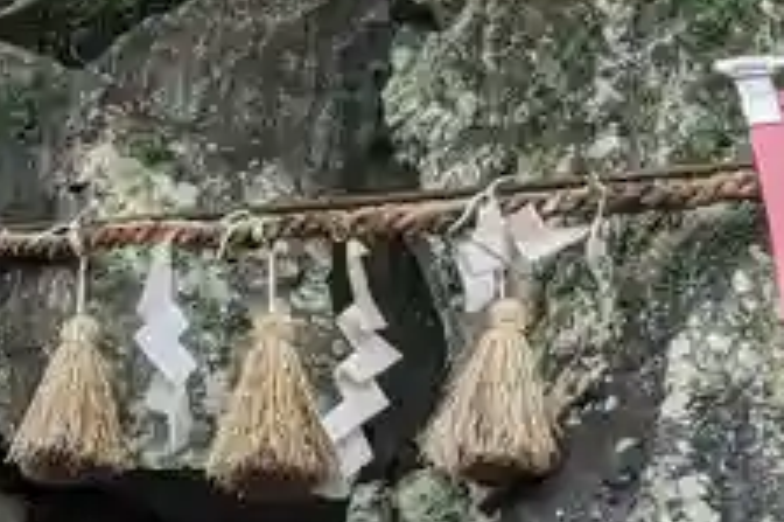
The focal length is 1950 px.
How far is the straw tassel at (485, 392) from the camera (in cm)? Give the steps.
Edges: (500, 297), (499, 484)
Actual size ≈ 33.3 cm
Size in pixels = sqrt((500 - 499)^2 + (484 - 297)^2) = 187 px
Distance = focal length * actual size / size in pixels = 1950 * 33.3 / 187 = 347.2 cm
